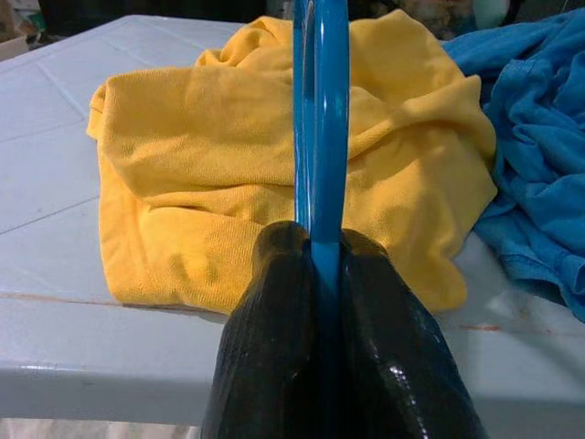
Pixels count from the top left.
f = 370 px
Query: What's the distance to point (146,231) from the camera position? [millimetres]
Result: It's roughly 174 mm from the lens.
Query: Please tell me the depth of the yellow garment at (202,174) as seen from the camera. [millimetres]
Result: 184 mm, roughly.
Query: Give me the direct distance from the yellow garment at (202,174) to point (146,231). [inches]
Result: It comes to 1.5 in.
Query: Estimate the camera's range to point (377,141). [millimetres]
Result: I'd estimate 188 mm.
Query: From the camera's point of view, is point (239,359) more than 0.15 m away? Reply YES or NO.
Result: NO
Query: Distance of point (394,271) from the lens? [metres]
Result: Its depth is about 0.074 m.
